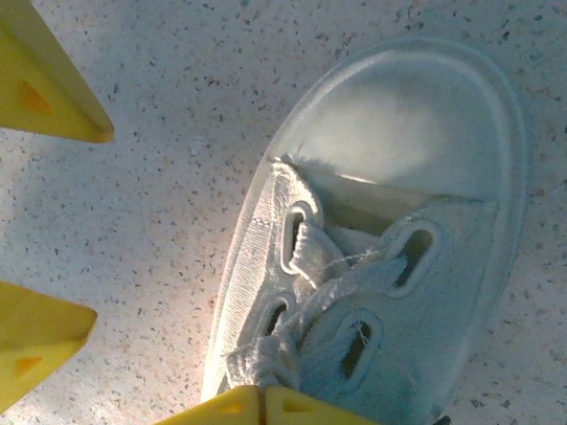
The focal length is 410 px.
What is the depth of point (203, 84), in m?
0.20
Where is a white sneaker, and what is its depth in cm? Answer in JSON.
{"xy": [372, 251], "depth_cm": 11.6}
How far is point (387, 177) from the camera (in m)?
0.12
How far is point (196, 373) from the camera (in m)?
0.21
